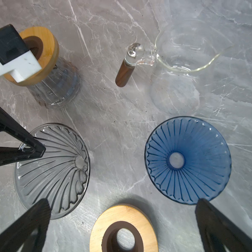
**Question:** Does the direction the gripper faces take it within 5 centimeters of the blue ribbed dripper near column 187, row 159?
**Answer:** No

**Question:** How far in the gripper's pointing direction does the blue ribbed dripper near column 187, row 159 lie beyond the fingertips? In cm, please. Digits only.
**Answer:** 11.4

